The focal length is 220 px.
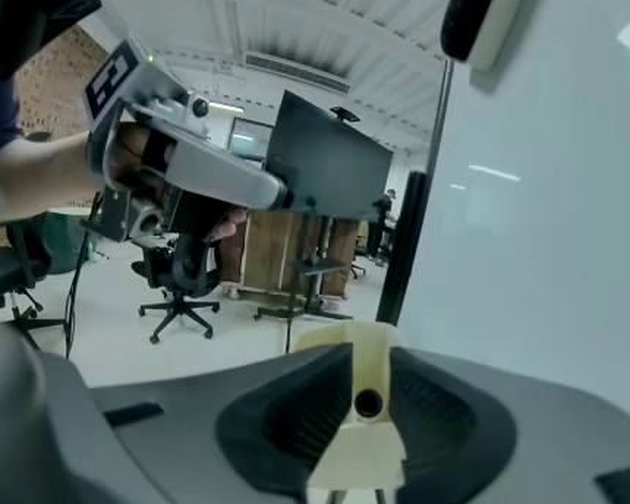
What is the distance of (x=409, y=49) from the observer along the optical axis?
157.1 centimetres

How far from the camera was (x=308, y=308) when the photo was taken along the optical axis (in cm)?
207.5

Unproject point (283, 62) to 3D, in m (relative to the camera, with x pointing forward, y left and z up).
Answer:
(2.238, 0.522, 2.302)

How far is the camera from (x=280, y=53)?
92.74 inches

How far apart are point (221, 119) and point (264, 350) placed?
426.0 cm

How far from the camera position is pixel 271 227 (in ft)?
6.639

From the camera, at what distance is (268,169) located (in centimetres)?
124.9

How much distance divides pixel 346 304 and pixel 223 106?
13.177ft

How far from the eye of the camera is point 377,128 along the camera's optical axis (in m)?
3.771

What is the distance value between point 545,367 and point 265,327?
200.9cm

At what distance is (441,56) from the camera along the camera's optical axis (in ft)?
5.127

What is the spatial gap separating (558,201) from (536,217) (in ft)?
0.042

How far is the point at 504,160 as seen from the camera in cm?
8.4

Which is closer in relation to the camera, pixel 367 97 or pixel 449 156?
pixel 449 156

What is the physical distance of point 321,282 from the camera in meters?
2.173

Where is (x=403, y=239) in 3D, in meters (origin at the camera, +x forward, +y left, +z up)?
(0.214, -0.090, 0.012)

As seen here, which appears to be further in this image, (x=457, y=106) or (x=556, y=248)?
(x=457, y=106)

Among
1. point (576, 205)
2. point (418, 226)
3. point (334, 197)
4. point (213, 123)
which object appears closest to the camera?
point (576, 205)

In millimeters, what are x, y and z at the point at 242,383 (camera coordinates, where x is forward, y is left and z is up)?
(67, 24, -41)

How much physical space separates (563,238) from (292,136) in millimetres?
1411

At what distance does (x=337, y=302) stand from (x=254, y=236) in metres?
1.178

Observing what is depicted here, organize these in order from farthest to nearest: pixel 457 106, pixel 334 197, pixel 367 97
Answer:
1. pixel 367 97
2. pixel 334 197
3. pixel 457 106

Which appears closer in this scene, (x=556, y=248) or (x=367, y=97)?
(x=556, y=248)
